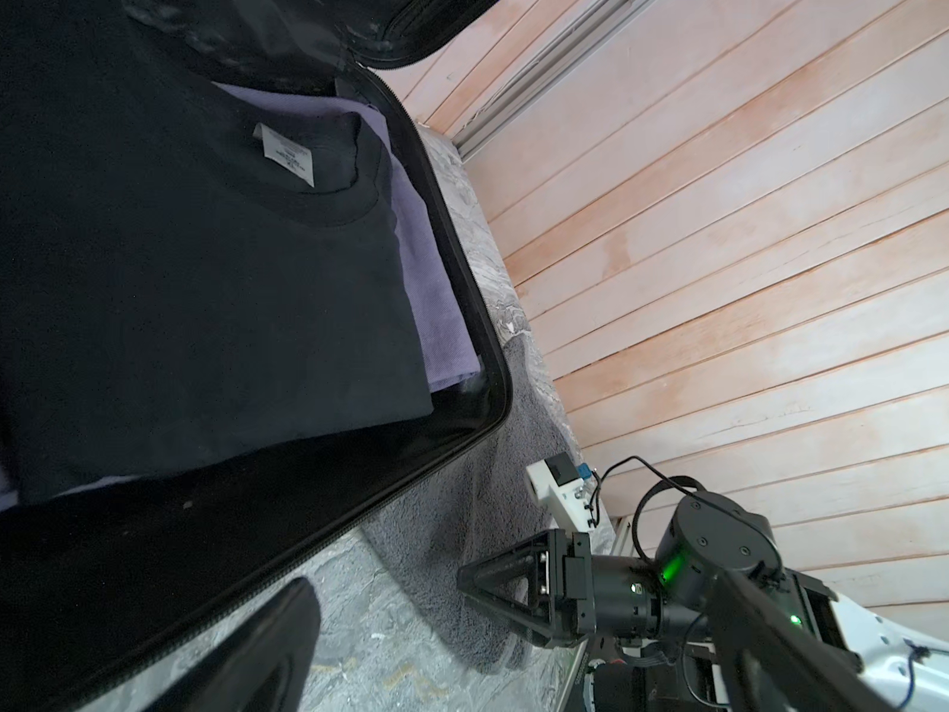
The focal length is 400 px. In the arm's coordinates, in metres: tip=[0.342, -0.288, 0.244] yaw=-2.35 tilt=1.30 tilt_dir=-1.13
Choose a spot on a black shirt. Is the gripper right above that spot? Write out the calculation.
Black shirt: at (201, 277)
Going straight down, the gripper lands at: (162, 661)
Error right in the picture ~ -0.076 m (measured parallel to the ground, though from here the point appears right of the landing spot)
Error up in the picture ~ 0.137 m
Picture right, in the arm's axes = (cos(yaw), sin(yaw)) = (cos(-2.35), sin(-2.35)) = (-0.703, -0.711)
Picture up, in the arm's axes = (-sin(yaw), cos(yaw)) = (0.711, -0.703)
Move = error right * picture right + error up * picture up = -0.076 * (-0.703, -0.711) + 0.137 * (0.711, -0.703) = (0.151, -0.042) m
New position = tip + move = (0.342, -0.288) + (0.151, -0.042) = (0.493, -0.330) m
Distance to move = sqrt(0.151**2 + (-0.042)**2) = 0.157 m
Lined up (within 0.02 m)? 0.157 >= 0.02, so no
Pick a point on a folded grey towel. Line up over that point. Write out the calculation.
Folded grey towel: at (466, 505)
Going straight down, the gripper lands at: (162, 661)
Error right in the picture ~ 0.210 m
Error up in the picture ~ 0.136 m
Picture right, in the arm's axes = (cos(yaw), sin(yaw)) = (cos(-2.35), sin(-2.35)) = (-0.703, -0.711)
Picture up, in the arm's axes = (-sin(yaw), cos(yaw)) = (0.711, -0.703)
Move = error right * picture right + error up * picture up = 0.210 * (-0.703, -0.711) + 0.136 * (0.711, -0.703) = (-0.051, -0.245) m
New position = tip + move = (0.342, -0.288) + (-0.051, -0.245) = (0.291, -0.533) m
Distance to move = sqrt((-0.051)**2 + (-0.245)**2) = 0.250 m
Lined up already (within 0.02 m)? 0.250 >= 0.02, so no
